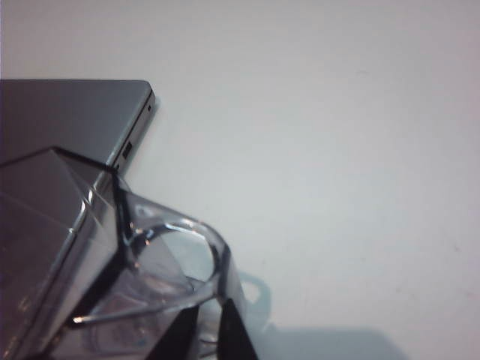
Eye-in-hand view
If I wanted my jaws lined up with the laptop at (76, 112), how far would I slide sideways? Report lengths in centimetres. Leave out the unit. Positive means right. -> -12.9
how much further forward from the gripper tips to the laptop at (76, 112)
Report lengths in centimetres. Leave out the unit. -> 19.6
